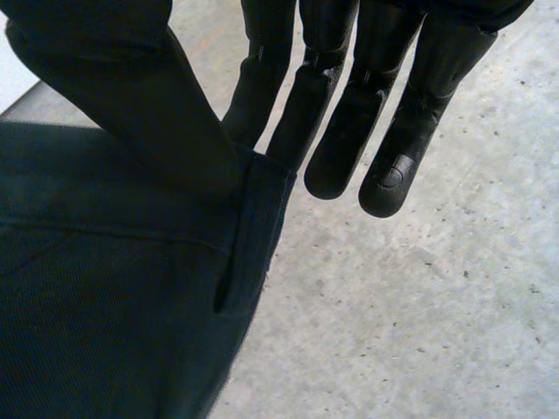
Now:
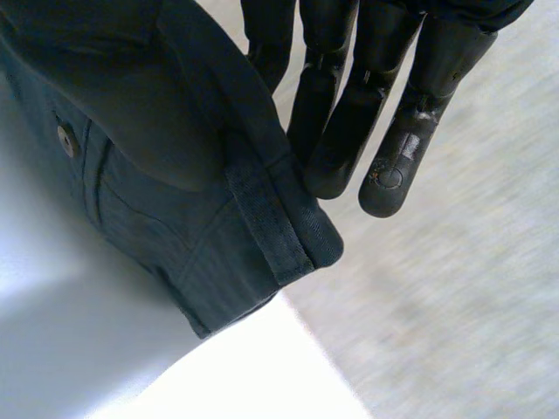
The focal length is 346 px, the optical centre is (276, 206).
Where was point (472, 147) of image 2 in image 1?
[328, 311]
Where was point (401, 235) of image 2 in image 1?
[282, 397]
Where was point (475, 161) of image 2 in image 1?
[333, 324]
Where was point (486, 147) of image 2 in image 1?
[339, 310]
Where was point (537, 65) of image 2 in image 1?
[364, 243]
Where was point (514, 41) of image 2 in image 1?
[345, 226]
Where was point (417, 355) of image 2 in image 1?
out of view
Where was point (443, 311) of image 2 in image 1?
out of view
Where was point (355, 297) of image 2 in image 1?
out of view
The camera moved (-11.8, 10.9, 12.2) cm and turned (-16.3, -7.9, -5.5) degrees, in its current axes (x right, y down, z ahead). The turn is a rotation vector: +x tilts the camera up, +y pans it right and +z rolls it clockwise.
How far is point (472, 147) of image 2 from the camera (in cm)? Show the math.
Same point in image 1: (328, 311)
Lens distortion: small
Corrected for the turn = (328, 311) rotated by (16.3, 7.9, 5.5) degrees = (369, 218)
Shift in x = 369 - 472 = -103 px
Pixels from centre = 369 - 276 = 93 px
Depth = (focal length * move right - pixels from centre * move ahead) / shift = (346 * (-11.8) - 93 * 12.2) / (-103) = (-4082.8 - 1134.6) / (-103) = -5217.4 / (-103) = 50.7 cm
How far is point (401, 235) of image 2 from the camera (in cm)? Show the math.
Same point in image 1: (282, 397)
Lens distortion: small
Corrected for the turn = (282, 397) rotated by (16.3, 7.9, 5.5) degrees = (315, 286)
Shift in x = 315 - 401 = -86 px
Pixels from centre = 315 - 276 = 39 px
Depth = (focal length * move right - pixels from centre * move ahead) / shift = (346 * (-11.8) - 39 * 12.2) / (-86) = (-4082.8 - 475.8) / (-86) = -4558.6 / (-86) = 53.0 cm
